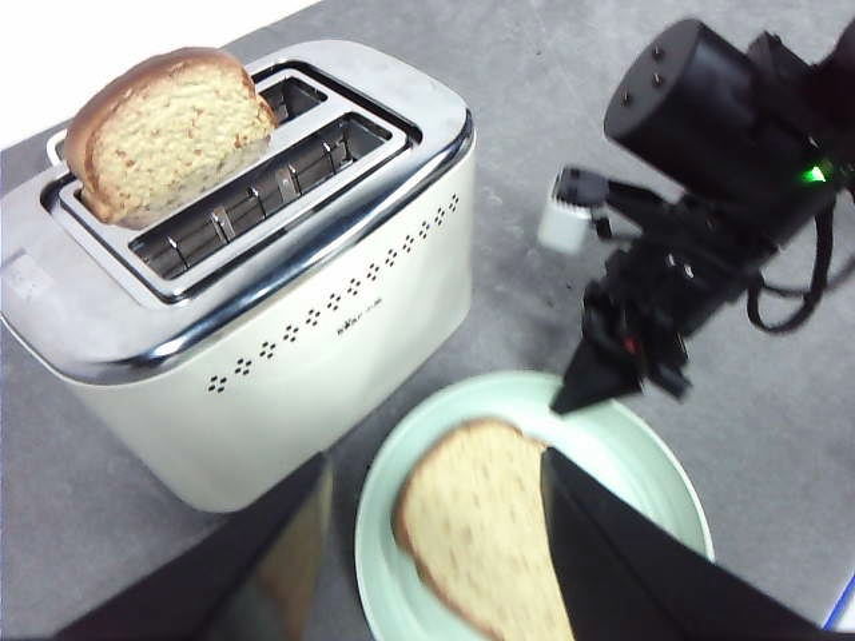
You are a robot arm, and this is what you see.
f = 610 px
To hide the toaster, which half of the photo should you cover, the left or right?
left
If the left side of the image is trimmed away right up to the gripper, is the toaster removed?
yes
